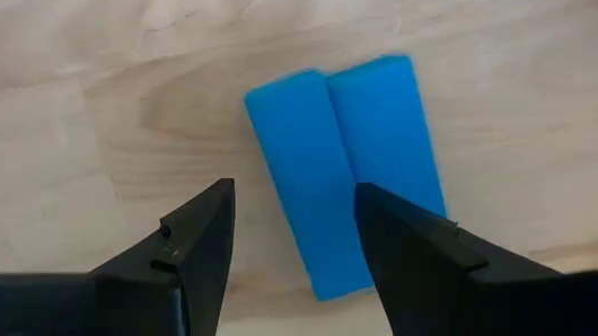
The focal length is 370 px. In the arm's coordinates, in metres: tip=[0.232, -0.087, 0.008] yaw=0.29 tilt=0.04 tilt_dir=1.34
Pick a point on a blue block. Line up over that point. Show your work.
Blue block: at (291, 112)
Spot straight below the gripper: (292, 194)
Gap right in the image ≈ -0.001 m
Gap up in the image ≈ 0.025 m
Image right, in the arm's axes = (cos(yaw), sin(yaw)) = (cos(0.29), sin(0.29)) = (0.958, 0.286)
Image up, in the arm's axes = (-sin(yaw), cos(yaw)) = (-0.286, 0.958)
Move = gap right * image right + gap up * image up = -0.001 * (0.958, 0.286) + 0.025 * (-0.286, 0.958) = (-0.008, 0.024) m
Goal = tip + move = (0.232, -0.087) + (-0.008, 0.024) = (0.224, -0.063) m
Length of the move = sqrt((-0.008)^2 + 0.024^2) = 0.025 m
Lined up before moving (within 0.02 m)? 0.025 >= 0.02, so no
